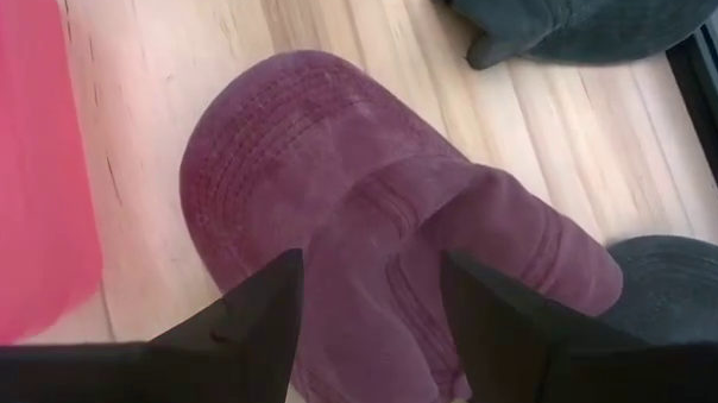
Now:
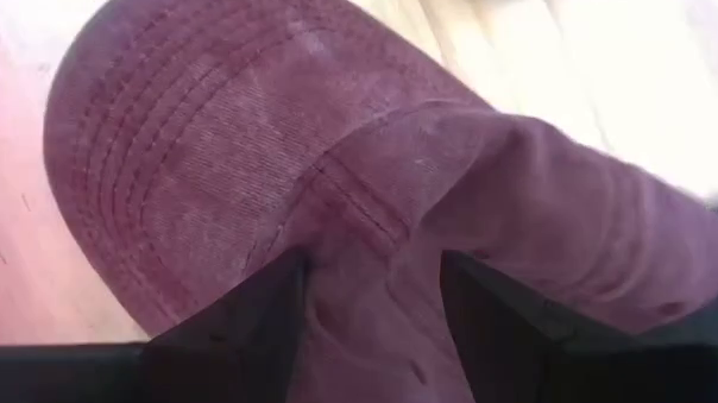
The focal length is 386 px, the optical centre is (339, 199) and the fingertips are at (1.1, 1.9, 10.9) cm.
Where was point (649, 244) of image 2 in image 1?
[559, 266]
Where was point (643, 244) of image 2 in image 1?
[556, 265]
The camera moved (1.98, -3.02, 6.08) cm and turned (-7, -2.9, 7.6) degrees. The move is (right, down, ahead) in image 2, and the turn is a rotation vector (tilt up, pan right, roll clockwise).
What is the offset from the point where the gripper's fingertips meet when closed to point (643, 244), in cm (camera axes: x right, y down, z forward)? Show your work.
In image 1: (556, 265)
Lens distortion: small
Without the rotation = (556, 265) rotated by (7, 2.9, -7.6) degrees = (584, 188)
Shift in x = 584 - 643 = -59 px
Pixels from centre = 584 - 339 = 245 px
Depth = (focal length · move right - pixels from centre · move ahead) / shift = (386 · 1.98 - 245 · 6.08) / (-59) = (764.28 - 1489.6) / (-59) = -725.32 / (-59) = 12.3 cm
Right of the camera = (x - centre x) · depth / focal length = (643 - 339) · 12.3 / 386 = 9.7 cm
Down from the camera = (y - centre y) · depth / focal length = (244 - 199) · 12.3 / 386 = 1.4 cm
Offset = (right, down, depth) - fingertips = (9.7, 1.4, 12.3) - (1.1, 1.9, 10.9) = (8.6, -0.5, 1.4) cm
Would the fingertips close on that exact spot? no
